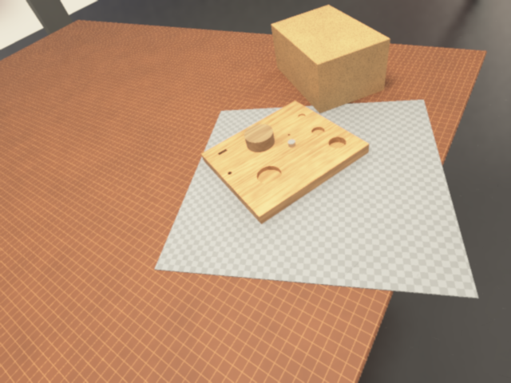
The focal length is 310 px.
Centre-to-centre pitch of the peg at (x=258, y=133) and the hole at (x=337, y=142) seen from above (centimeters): 12.6
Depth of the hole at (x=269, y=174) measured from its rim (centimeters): 0.9
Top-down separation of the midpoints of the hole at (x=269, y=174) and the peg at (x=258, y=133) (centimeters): 8.0
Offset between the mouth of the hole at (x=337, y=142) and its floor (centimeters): 1.1
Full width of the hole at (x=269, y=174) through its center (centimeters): 3.8
